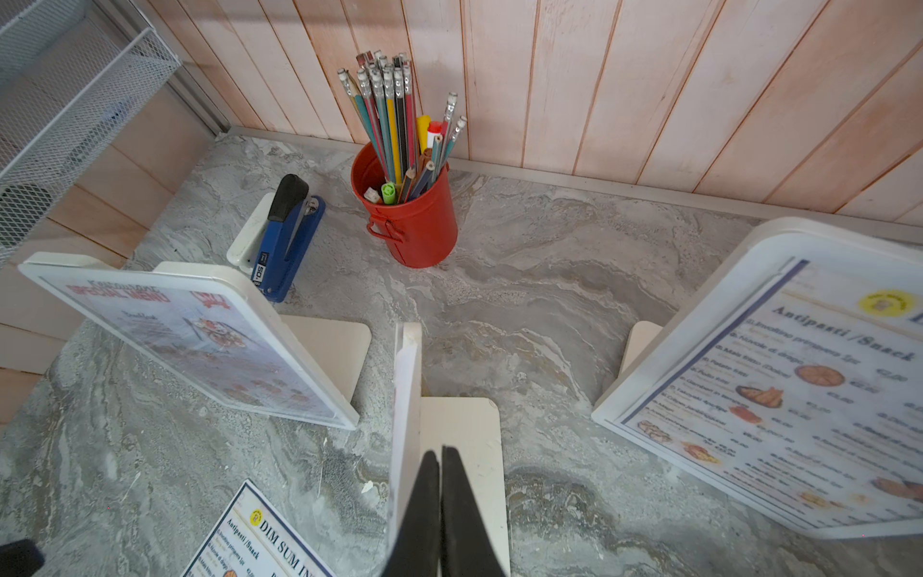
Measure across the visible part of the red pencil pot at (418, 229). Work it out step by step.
Physical span ≈ 8.6 cm
Opposite edges: (367, 210), (451, 197)
Span in the image = √((451 - 367)² + (210 - 197)²) = 85 px
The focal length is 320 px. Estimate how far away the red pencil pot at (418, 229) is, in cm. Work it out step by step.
Depth = focal length × physical span / span in the image = 320 × 8.6 / 85 = 32.4 cm
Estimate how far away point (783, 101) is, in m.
0.295
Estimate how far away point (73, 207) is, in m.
0.469
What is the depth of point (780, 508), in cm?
24.5
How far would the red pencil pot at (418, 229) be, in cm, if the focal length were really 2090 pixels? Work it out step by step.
Depth = focal length × physical span / span in the image = 2090 × 8.6 / 85 = 211.5 cm
